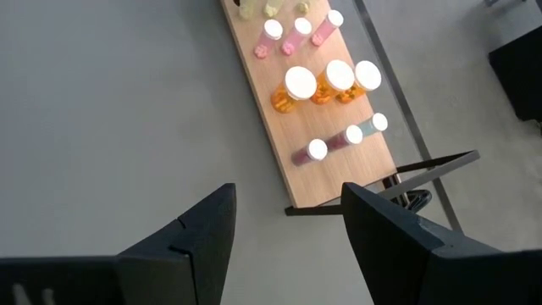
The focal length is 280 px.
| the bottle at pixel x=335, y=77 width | 36 mm |
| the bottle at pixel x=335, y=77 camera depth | 372 mm |
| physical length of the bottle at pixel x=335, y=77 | 73 mm |
